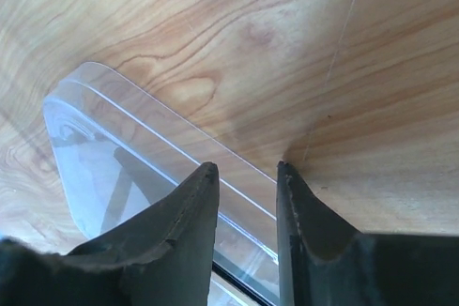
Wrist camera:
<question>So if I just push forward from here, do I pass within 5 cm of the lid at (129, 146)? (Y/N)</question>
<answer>N</answer>
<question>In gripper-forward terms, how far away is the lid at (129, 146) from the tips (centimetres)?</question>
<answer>4</answer>
